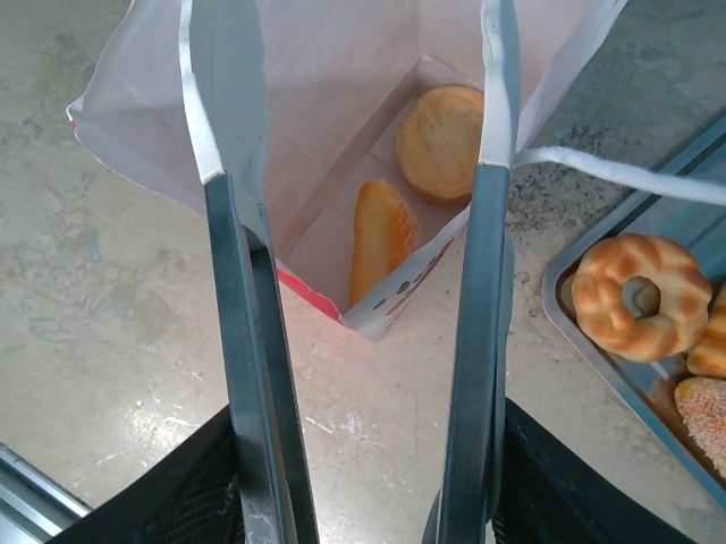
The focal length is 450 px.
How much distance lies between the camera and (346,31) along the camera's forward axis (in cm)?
27.0

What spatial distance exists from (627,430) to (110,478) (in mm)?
434

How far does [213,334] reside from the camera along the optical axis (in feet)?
1.278

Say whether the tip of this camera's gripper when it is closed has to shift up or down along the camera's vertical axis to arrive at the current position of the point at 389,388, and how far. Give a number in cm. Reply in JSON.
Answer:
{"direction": "down", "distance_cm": 6.7}

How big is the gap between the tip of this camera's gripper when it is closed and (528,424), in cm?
3.3

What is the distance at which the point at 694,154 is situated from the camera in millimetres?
387

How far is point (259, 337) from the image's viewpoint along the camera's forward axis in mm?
83

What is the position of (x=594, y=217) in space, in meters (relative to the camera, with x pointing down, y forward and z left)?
(-0.046, 0.388, -0.204)

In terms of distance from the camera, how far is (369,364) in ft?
1.243

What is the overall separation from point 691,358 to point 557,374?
4.14 inches

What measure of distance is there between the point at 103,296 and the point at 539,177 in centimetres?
40.7

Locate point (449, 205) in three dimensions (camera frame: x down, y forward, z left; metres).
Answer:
(-0.054, 0.378, -0.073)

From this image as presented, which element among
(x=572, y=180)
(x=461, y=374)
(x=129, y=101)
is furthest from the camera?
(x=572, y=180)

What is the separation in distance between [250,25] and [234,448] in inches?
4.39

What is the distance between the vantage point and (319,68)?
0.273 meters

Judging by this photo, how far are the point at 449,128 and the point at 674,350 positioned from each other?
0.250 m

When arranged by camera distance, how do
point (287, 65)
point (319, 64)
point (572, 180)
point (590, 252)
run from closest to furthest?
point (287, 65)
point (319, 64)
point (590, 252)
point (572, 180)

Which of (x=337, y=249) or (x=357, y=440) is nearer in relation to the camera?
(x=357, y=440)

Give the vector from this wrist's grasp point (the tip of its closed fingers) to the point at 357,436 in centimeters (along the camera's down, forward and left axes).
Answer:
(10.7, 27.4, 0.6)

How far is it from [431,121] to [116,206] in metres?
0.298

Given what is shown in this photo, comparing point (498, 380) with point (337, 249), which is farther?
point (337, 249)

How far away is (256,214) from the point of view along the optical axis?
9.7 centimetres

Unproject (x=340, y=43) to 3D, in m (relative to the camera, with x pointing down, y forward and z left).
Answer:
(-0.140, 0.273, 0.014)

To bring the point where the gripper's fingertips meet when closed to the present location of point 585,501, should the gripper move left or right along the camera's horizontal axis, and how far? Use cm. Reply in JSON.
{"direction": "right", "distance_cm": 2.7}

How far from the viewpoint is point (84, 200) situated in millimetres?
416

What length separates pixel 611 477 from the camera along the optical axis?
13.92 inches

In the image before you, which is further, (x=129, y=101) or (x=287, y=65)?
(x=287, y=65)
